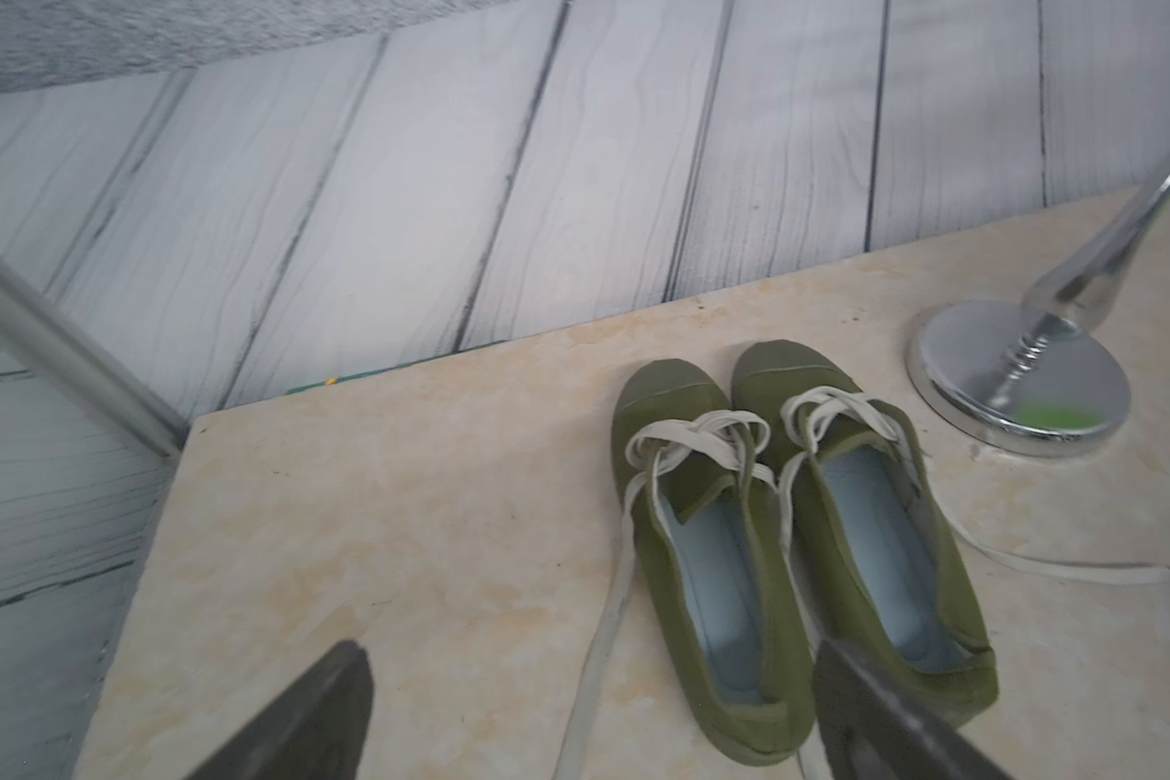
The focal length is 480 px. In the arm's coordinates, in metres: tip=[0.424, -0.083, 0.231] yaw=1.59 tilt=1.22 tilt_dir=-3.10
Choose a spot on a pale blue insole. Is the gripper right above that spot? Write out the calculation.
Pale blue insole: pixel (717, 584)
Where the gripper would land: (604, 778)
Error right in the picture ~ 0.071 m
Error up in the picture ~ 0.081 m
Picture right, in the arm's axes = (cos(yaw), sin(yaw)) = (cos(1.59), sin(1.59)) = (-0.019, 1.000)
Picture up, in the arm's axes = (-sin(yaw), cos(yaw)) = (-1.000, -0.019)
Move = error right * picture right + error up * picture up = 0.071 * (-0.019, 1.000) + 0.081 * (-1.000, -0.019) = (-0.082, 0.069) m
New position = tip + move = (0.424, -0.083) + (-0.082, 0.069) = (0.342, -0.014) m
Length of the move = sqrt((-0.082)**2 + 0.069**2) = 0.107 m
Lined up (within 0.02 m)? 0.107 >= 0.02, so no
